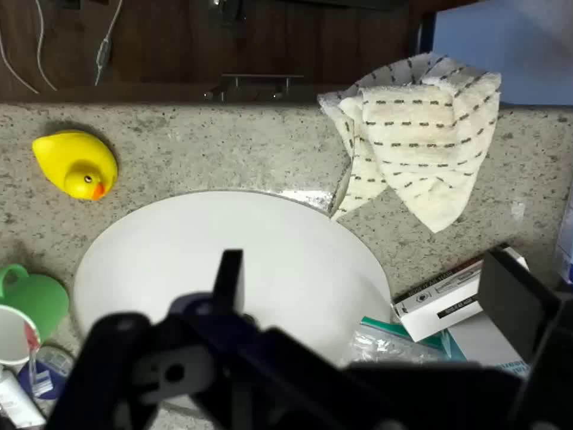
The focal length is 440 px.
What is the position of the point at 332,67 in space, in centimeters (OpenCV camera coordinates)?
(14.1, -45.0, 134.3)

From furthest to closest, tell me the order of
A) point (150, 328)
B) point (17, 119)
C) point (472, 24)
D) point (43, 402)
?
point (472, 24), point (43, 402), point (17, 119), point (150, 328)

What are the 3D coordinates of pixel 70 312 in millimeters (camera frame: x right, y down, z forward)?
(-293, 132, 588)

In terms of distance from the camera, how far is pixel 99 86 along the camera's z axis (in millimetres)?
1358

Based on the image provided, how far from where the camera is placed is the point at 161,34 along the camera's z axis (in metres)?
1.30

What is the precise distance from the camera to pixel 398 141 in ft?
1.52

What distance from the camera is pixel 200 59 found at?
4.370 feet

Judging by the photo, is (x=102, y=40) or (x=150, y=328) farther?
(x=102, y=40)

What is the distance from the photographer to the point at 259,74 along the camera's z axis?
1349 millimetres

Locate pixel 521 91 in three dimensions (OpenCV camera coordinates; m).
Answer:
(0.327, -0.172, 0.617)

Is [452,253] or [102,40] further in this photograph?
[102,40]

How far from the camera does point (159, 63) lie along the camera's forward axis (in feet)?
4.38

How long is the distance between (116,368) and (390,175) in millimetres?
435

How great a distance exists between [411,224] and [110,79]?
115.7 cm

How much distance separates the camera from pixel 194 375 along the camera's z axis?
0.378 feet

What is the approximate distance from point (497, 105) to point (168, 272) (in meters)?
0.44

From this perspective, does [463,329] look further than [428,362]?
No

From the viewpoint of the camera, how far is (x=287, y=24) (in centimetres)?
129.5

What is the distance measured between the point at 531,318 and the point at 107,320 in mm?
117

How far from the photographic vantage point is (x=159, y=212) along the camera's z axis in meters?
0.53

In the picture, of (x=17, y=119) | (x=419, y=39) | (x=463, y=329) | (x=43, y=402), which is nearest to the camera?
(x=17, y=119)

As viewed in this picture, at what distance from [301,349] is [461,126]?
0.42m

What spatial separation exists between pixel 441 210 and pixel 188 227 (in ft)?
1.01
